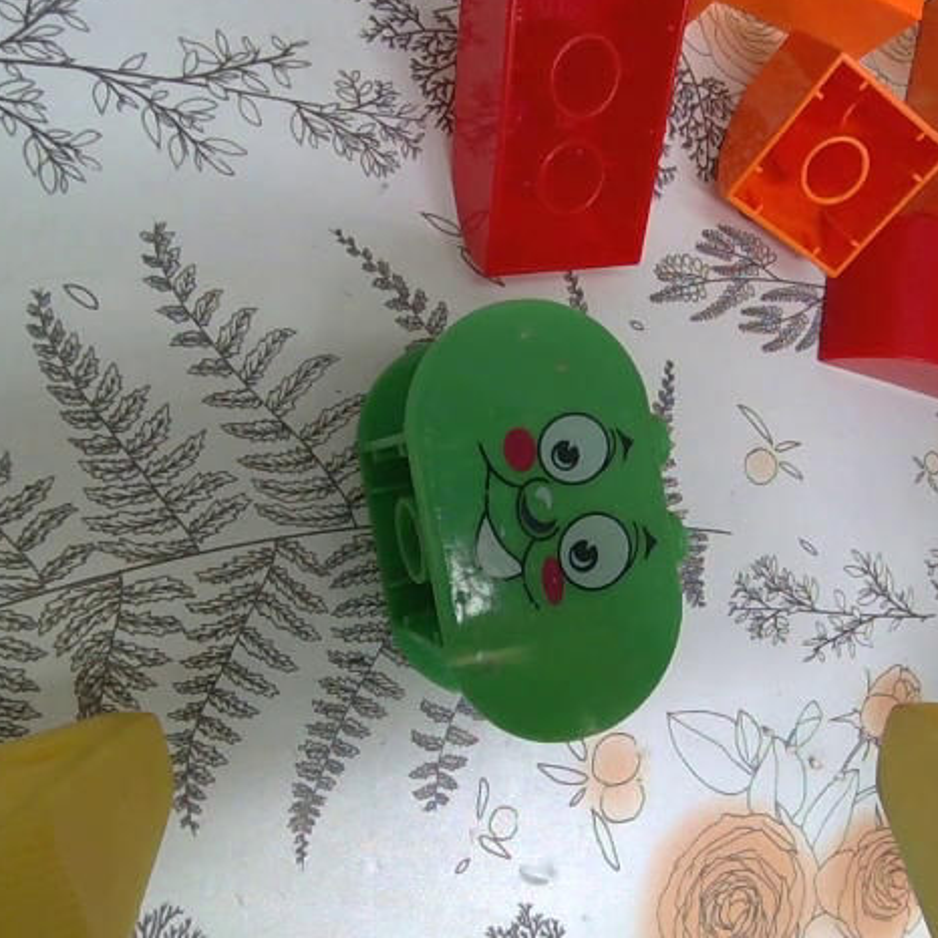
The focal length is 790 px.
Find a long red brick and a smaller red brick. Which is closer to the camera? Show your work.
Long red brick: pixel (568, 111), depth ≈ 12.7 cm
Smaller red brick: pixel (936, 304), depth ≈ 16.4 cm
Depths: 12.7 < 16.4
Closer to the camera: long red brick
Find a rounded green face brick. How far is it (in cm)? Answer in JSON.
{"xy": [536, 516], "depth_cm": 11.0}
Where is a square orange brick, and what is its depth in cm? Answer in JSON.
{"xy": [836, 164], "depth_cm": 15.3}
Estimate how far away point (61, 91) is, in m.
0.12
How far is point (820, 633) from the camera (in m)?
0.17
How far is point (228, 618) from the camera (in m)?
0.12
